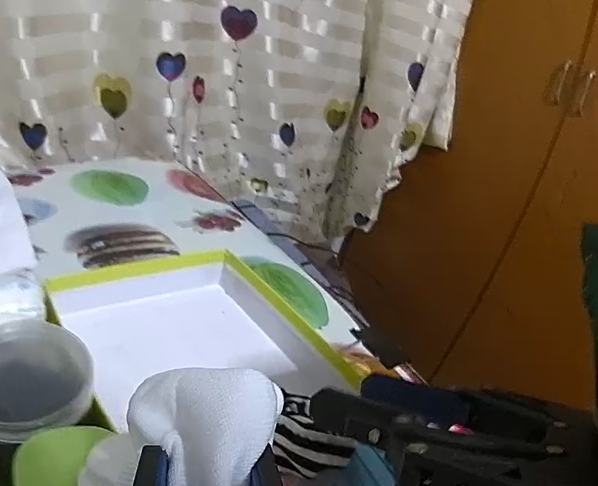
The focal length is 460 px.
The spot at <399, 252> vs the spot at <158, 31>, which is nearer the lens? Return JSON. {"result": "spot at <158, 31>"}
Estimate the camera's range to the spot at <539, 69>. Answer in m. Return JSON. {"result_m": 0.799}
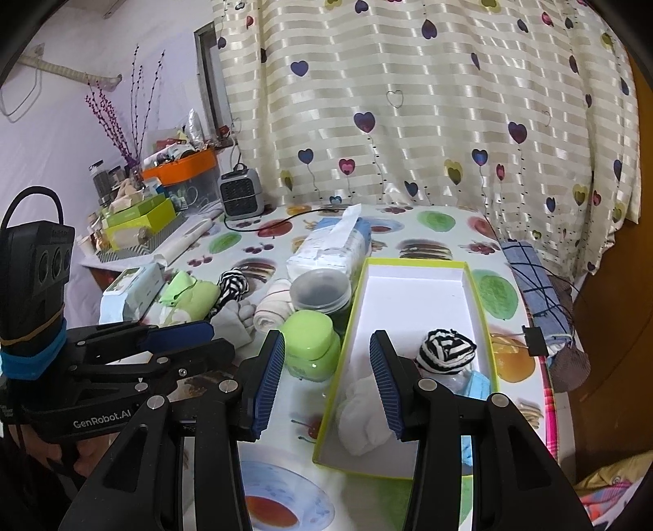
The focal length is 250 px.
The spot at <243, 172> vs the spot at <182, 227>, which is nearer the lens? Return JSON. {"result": "spot at <243, 172>"}
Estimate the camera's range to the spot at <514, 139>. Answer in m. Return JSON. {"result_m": 0.482}
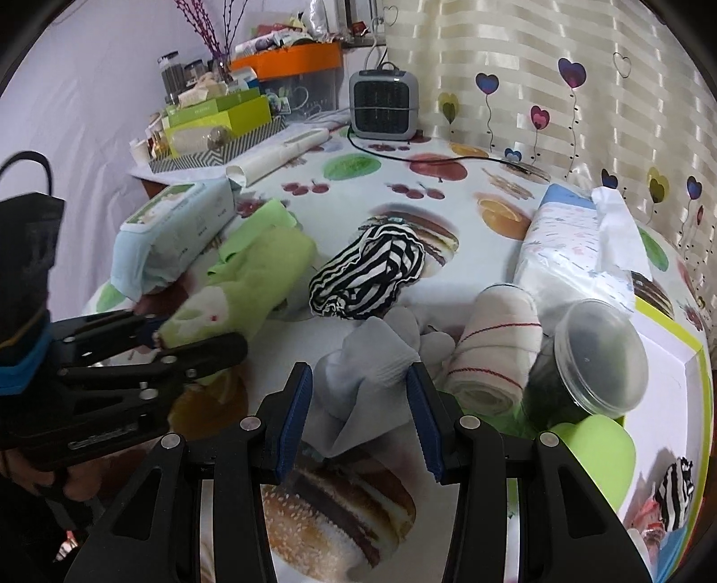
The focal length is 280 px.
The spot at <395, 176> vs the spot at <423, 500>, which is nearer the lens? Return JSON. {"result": "spot at <423, 500>"}
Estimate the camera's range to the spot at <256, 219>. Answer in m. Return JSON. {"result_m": 0.237}
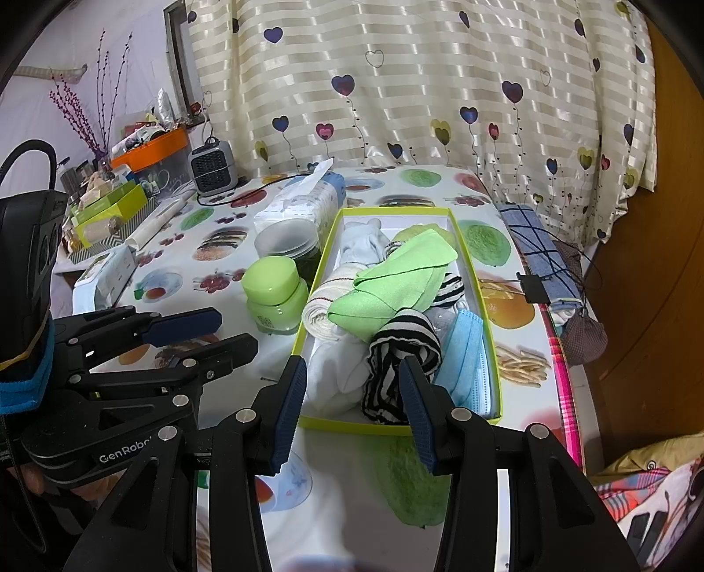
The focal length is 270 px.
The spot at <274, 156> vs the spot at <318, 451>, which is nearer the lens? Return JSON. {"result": "spot at <318, 451>"}
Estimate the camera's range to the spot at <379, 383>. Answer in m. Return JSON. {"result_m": 0.164}
